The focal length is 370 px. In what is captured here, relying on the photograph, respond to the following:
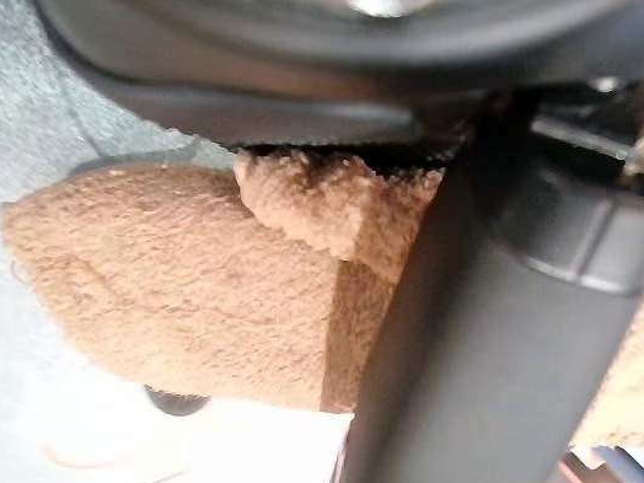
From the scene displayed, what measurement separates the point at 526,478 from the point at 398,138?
2.48 inches

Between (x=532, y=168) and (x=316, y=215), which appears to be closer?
(x=532, y=168)

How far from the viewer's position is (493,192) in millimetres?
54

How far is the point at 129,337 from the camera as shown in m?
0.106

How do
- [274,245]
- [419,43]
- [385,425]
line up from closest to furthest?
[419,43] < [385,425] < [274,245]

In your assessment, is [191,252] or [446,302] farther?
[191,252]

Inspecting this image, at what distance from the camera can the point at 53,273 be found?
0.106 metres

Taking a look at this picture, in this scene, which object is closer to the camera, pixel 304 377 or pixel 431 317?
pixel 431 317

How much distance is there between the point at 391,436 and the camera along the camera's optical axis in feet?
0.215

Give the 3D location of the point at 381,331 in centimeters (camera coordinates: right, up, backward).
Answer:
(1.2, -1.8, -7.4)

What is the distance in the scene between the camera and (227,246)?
0.308 feet

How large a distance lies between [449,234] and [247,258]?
2.03 inches

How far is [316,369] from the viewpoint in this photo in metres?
0.095

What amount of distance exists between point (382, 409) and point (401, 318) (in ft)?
0.059

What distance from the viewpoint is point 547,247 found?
1.94 inches

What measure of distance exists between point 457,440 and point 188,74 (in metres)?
0.070

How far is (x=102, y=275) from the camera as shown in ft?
0.340

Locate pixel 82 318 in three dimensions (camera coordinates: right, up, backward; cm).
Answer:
(-6.3, -2.1, -10.7)

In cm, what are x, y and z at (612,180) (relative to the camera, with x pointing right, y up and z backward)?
(4.0, 0.9, -4.8)

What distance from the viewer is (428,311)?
6.0cm

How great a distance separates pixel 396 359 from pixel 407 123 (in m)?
0.041

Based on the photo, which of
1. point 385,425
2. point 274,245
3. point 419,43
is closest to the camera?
point 419,43
